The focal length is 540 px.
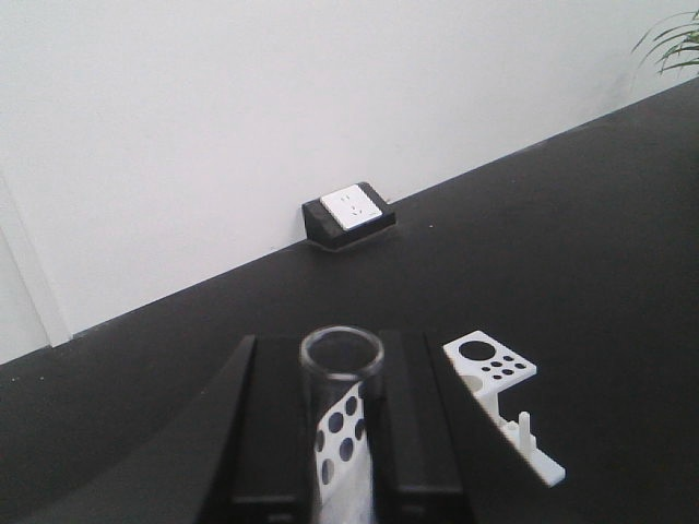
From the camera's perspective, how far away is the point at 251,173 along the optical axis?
90.0 cm

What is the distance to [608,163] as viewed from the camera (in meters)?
1.14

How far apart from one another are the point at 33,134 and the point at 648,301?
80.5 cm

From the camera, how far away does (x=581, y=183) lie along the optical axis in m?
1.05

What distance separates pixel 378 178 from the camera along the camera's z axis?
1.06m

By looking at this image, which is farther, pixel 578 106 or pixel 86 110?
pixel 578 106

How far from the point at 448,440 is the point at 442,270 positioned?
2.445 feet

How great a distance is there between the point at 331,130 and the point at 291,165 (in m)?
0.10

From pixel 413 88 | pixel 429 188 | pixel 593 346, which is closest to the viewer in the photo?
pixel 593 346

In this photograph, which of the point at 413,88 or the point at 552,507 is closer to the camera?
the point at 552,507

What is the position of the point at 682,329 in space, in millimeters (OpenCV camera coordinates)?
(386, 101, 612)

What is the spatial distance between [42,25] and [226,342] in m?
0.46

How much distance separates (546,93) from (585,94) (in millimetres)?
169

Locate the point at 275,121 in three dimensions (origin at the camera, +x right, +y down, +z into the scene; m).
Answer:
(-0.105, -0.197, 0.901)

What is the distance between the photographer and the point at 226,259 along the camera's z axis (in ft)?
3.00

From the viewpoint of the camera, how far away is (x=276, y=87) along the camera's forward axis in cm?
88.6

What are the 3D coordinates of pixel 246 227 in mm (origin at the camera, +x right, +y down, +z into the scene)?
(-158, -20, 919)

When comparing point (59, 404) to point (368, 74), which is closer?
point (59, 404)

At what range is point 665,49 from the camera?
155.8cm

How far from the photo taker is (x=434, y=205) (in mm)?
1056

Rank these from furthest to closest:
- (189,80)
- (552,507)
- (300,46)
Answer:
1. (300,46)
2. (189,80)
3. (552,507)

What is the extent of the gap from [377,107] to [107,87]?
0.48 meters

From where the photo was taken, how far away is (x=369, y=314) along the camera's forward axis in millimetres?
732
